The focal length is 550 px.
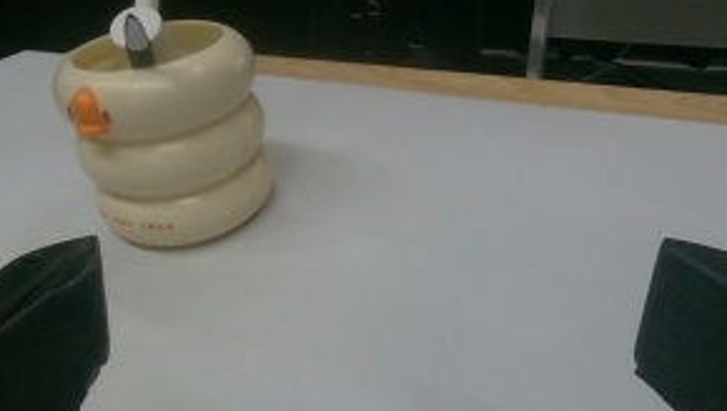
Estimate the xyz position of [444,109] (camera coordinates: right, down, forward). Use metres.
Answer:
(0.060, -0.072, 0.420)

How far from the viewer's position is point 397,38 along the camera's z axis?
2.06 metres

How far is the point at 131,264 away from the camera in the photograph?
0.923 feet

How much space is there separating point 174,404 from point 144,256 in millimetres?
104

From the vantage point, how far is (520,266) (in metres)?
0.27

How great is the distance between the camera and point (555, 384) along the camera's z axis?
8.30 inches

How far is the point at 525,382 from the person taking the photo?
0.21 m

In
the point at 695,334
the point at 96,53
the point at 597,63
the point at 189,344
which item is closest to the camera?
the point at 695,334

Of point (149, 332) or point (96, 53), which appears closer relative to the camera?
point (149, 332)

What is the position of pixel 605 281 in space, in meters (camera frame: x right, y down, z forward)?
(0.109, 0.035, 0.256)

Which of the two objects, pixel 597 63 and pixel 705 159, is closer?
pixel 705 159

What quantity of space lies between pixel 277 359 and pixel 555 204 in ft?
0.58

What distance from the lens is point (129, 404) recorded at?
8.17 inches

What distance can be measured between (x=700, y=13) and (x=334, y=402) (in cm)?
164.9

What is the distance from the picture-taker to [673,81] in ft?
6.03

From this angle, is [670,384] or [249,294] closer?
[670,384]

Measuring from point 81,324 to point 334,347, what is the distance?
0.17m

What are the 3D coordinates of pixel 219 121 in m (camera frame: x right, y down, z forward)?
(-0.071, -0.041, 0.265)

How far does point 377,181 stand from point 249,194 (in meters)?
0.08

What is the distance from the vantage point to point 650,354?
92 mm

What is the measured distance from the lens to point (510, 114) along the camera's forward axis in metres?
0.40

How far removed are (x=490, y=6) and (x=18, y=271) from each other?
192.5cm

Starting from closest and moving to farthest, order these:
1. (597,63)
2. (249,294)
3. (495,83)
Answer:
(249,294) < (495,83) < (597,63)
